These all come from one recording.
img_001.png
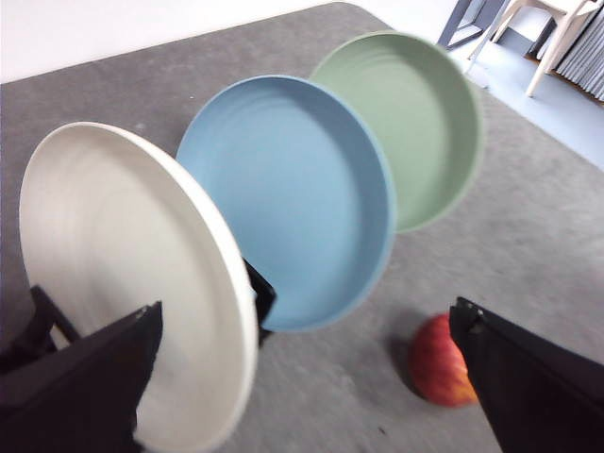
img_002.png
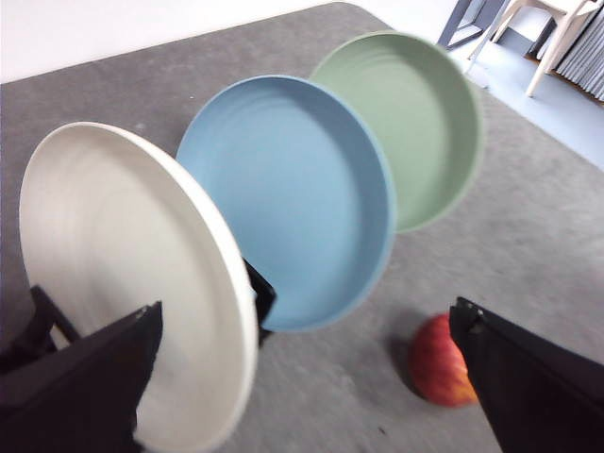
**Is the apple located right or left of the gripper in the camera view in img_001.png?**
Right.

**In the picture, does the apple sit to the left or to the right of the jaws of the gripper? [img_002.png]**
Right.

